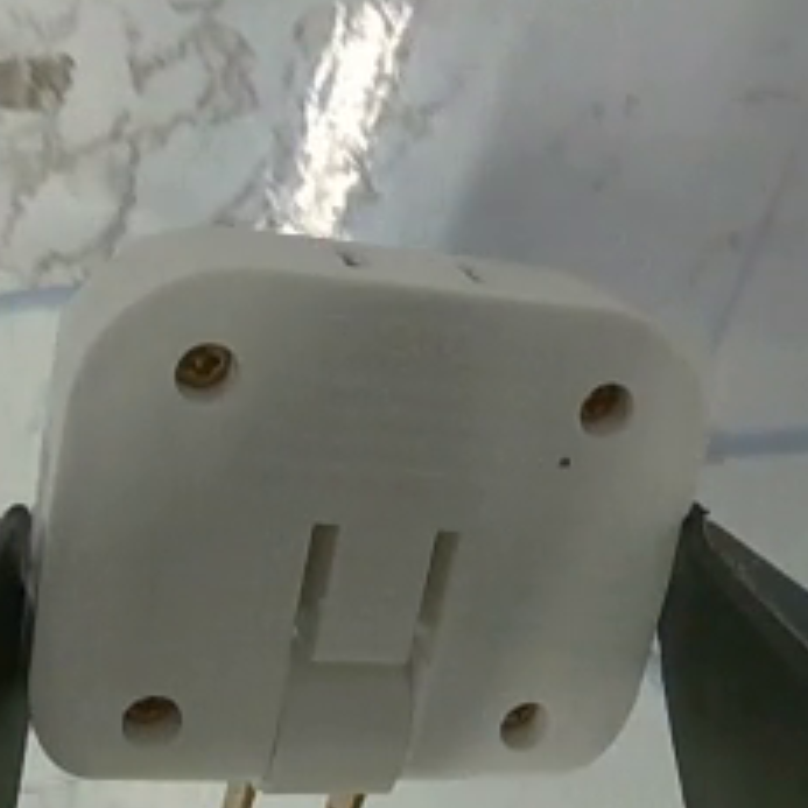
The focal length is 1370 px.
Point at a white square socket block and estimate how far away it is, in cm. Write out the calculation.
Pixel: (369, 491)
Edge pixels: (42, 492), (673, 548)
Span in the image = √((673 − 42)² + (548 − 492)²) = 633 px
Physical span ≈ 6.3 cm
Distance = focal length × physical span ÷ span in the image = 1370 × 6.3 ÷ 633 = 13.6 cm
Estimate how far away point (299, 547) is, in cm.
13.1
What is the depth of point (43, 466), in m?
0.128
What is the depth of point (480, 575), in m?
0.136
